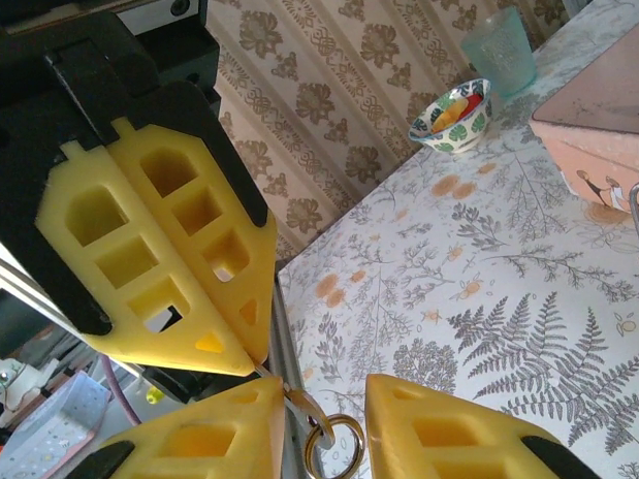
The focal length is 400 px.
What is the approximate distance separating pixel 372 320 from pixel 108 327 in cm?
36.4

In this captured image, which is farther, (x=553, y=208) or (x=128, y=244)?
(x=553, y=208)

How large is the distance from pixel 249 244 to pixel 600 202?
13.50 inches

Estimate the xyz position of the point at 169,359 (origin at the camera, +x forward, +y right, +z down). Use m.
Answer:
(0.090, -0.034, 0.027)

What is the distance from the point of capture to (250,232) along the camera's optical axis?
3.94 inches

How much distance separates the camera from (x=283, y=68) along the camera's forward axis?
64.8 cm

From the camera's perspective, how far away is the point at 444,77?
69.9 cm

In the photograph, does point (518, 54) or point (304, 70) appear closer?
point (518, 54)

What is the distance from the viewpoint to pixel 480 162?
19.83 inches

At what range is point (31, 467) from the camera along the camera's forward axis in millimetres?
664

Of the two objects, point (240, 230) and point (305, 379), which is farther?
point (305, 379)

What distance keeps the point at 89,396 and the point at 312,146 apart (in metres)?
0.610

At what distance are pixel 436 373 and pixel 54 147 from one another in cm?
31.3

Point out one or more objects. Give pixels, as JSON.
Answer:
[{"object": "key ring", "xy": [334, 448]}, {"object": "padlock", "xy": [634, 215]}]

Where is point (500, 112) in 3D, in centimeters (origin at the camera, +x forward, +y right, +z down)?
(56.2, 25.3, -17.9)

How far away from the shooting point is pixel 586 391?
24.2cm

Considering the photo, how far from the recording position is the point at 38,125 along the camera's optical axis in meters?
0.081

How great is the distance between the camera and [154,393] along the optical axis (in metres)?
0.569
